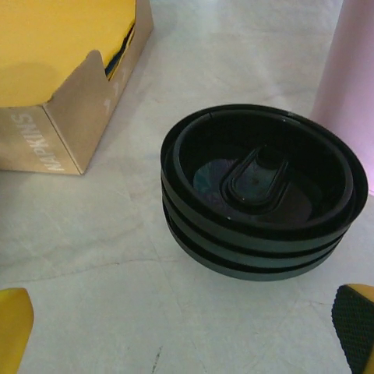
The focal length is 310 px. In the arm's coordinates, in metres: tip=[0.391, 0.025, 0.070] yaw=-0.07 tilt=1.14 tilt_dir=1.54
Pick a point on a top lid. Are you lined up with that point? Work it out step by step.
Top lid: at (260, 167)
Where the gripper would land, going straight down: (195, 345)
Offset right in the image ≈ 0.038 m
Offset up in the image ≈ 0.074 m
Image right, in the arm's axes = (cos(yaw), sin(yaw)) = (cos(-0.07), sin(-0.07)) = (0.998, -0.070)
Image up, in the arm's axes = (-sin(yaw), cos(yaw)) = (0.070, 0.998)
Move = offset right * image right + offset up * image up = 0.038 * (0.998, -0.070) + 0.074 * (0.070, 0.998) = (0.043, 0.071) m
Target = tip + move = (0.391, 0.025) + (0.043, 0.071) = (0.434, 0.096) m
Distance to move = sqrt(0.043^2 + 0.071^2) = 0.083 m
Lined up (within 0.02 m)? 0.083 >= 0.02, so no
